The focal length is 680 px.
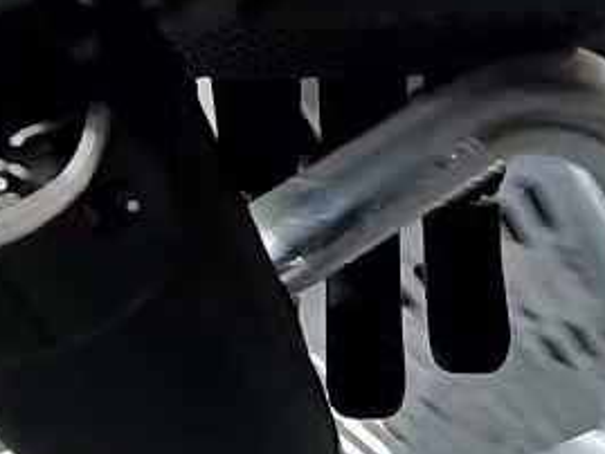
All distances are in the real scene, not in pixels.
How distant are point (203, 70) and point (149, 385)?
35 mm

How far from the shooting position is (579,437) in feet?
1.11

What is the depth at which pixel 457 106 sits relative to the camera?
0.261 feet

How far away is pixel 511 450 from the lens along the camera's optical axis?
1.130 ft

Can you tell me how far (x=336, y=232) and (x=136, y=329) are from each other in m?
0.04

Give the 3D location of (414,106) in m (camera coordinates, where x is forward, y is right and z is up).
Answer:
(0.082, 0.013, 0.014)

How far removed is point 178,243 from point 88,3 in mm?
20

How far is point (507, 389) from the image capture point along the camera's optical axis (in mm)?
343

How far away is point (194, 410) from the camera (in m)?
0.06

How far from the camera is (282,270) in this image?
0.09 m

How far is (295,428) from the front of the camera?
6.9 centimetres

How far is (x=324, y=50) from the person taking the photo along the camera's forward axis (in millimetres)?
73

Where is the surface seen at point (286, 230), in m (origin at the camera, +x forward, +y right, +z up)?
(0.085, -0.002, 0.000)

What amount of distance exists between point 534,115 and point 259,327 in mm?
40

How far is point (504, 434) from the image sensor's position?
346mm

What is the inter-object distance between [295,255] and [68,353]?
0.119 ft

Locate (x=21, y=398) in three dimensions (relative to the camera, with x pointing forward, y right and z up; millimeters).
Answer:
(57, -24, -15)

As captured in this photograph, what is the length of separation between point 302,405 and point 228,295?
1.7 cm
